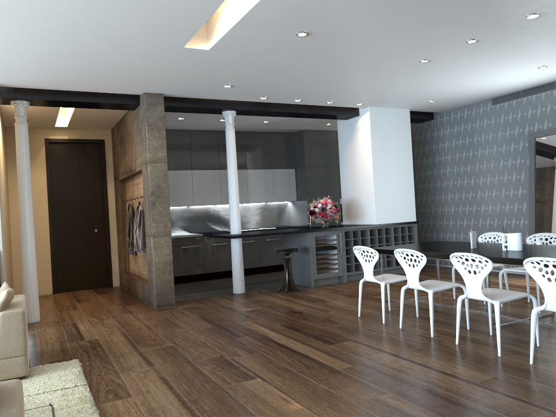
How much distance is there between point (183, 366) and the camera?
4.09 m

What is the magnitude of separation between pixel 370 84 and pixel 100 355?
16.2 ft

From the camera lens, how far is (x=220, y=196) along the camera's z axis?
32.5ft

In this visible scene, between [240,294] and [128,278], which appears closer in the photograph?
[240,294]

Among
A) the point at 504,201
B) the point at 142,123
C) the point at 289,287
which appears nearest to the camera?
the point at 142,123

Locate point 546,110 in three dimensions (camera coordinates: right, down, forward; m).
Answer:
(4.15, -1.52, 7.44)

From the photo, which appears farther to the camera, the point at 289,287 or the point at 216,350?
the point at 289,287

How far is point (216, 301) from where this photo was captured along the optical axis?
7.03 metres

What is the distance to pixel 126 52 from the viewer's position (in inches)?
197

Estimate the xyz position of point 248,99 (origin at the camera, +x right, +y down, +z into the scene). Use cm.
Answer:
(-44, -167, 737)

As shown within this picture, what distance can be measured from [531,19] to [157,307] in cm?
556

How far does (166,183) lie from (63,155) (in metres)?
3.30

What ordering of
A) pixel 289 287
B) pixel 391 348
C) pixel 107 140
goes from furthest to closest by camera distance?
pixel 107 140 > pixel 289 287 > pixel 391 348

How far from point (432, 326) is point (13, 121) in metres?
7.22

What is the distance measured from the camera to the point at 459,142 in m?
8.97

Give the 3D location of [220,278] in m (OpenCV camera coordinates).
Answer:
(-1.13, 1.38, 9.48)

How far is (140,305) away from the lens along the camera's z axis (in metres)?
7.07

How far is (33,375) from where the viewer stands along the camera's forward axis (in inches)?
158

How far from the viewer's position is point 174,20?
13.9ft

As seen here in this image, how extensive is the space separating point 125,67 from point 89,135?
3981 millimetres

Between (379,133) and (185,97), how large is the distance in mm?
3481

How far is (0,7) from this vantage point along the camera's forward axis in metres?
3.80
